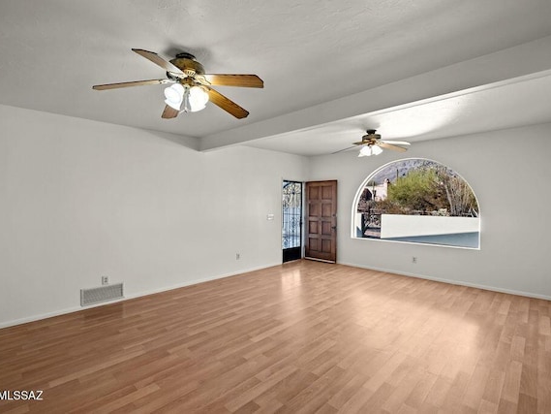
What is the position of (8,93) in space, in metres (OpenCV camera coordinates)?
(-2.84, -1.20, 2.83)

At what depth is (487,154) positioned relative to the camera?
483cm

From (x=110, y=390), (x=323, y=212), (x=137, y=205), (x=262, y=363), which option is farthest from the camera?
(x=323, y=212)

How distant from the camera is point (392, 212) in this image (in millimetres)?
6721

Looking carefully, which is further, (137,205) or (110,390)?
(137,205)

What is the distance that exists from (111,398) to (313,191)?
589 cm

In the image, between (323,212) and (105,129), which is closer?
(105,129)

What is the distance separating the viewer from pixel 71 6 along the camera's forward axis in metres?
1.57

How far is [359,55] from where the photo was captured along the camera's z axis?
217 cm

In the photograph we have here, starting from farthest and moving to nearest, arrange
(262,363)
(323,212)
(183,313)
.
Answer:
(323,212)
(183,313)
(262,363)

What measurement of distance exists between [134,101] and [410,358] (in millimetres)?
3943

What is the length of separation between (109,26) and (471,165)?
18.3ft

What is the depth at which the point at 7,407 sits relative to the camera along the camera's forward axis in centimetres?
192

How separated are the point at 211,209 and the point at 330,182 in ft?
10.1

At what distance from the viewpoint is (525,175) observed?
14.8ft

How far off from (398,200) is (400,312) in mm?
3477

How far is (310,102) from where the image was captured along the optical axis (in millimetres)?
3172

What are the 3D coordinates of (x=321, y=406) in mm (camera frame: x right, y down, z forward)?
(331, 1432, 1993)

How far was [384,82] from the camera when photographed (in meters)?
2.67

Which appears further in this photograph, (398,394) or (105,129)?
(105,129)

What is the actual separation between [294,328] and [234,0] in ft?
10.2

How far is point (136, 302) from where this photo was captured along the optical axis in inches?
160

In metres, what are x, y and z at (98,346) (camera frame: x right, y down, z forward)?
(-1.82, 1.43, 2.78)
